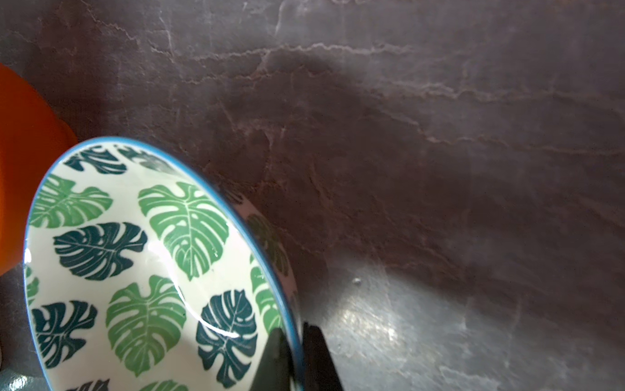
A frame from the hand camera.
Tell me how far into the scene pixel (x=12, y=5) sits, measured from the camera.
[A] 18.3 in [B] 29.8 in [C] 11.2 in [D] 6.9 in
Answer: D
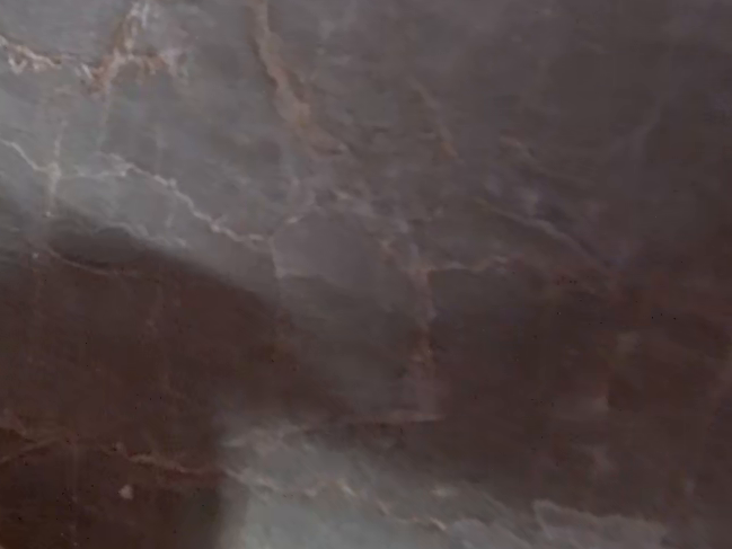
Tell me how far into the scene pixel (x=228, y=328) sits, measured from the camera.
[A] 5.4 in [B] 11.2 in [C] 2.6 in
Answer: A
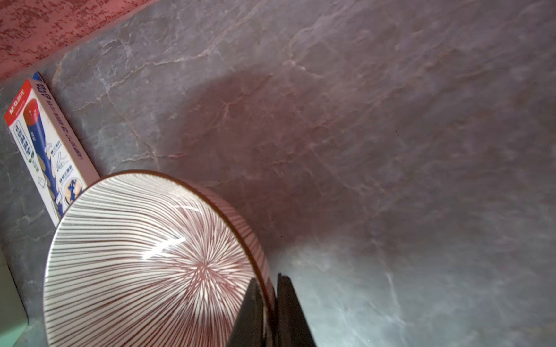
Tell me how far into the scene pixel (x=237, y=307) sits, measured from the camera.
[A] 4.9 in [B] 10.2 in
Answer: A
